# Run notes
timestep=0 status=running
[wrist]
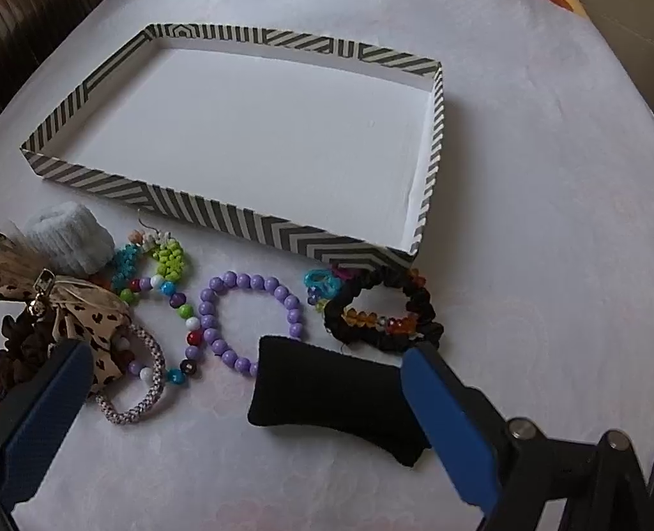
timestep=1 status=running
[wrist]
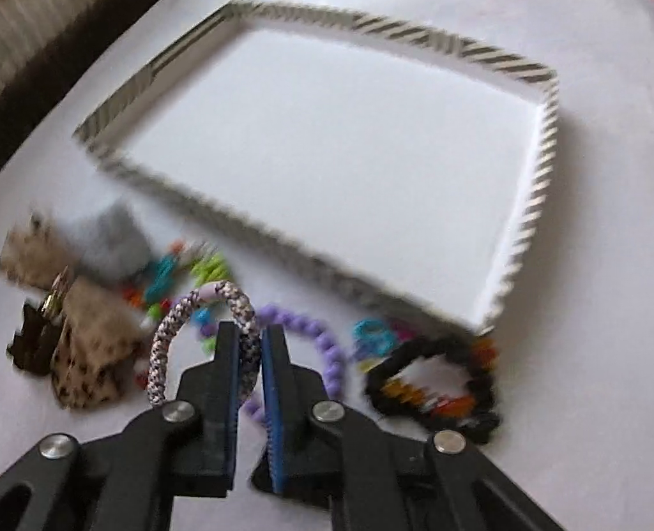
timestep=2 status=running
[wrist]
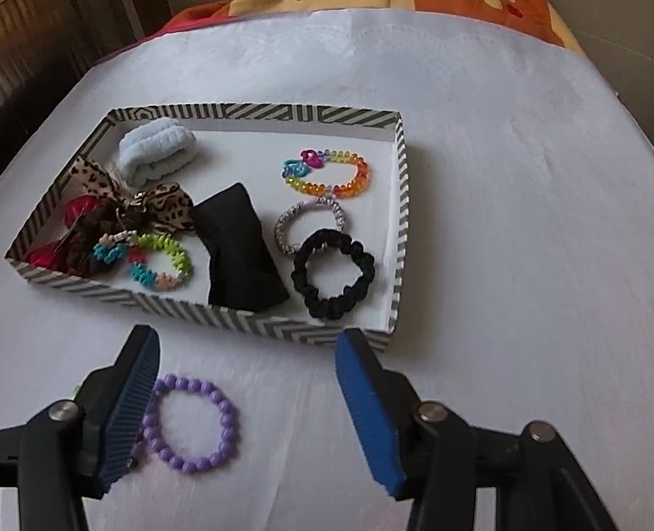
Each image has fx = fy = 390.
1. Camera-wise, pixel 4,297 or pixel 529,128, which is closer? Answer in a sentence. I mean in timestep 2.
It looks like pixel 4,297 is nearer.
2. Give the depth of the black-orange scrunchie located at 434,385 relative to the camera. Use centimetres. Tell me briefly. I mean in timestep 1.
Around 20.0 cm.
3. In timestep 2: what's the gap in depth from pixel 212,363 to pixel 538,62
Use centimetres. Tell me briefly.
By about 15.1 cm.
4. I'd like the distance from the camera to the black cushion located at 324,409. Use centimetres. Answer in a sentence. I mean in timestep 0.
It's roughly 19.7 cm from the lens.
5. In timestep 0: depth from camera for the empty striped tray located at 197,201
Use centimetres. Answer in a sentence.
Its depth is about 23.2 cm.
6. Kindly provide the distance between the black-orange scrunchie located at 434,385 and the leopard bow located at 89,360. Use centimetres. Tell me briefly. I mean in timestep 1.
~19.4 cm
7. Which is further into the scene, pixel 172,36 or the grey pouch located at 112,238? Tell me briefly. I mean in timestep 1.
Looks like pixel 172,36.
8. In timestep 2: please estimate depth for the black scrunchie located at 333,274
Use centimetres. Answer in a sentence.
The depth is 29.6 cm.
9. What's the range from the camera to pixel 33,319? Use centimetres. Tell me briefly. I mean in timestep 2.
Depth: 26.8 cm.
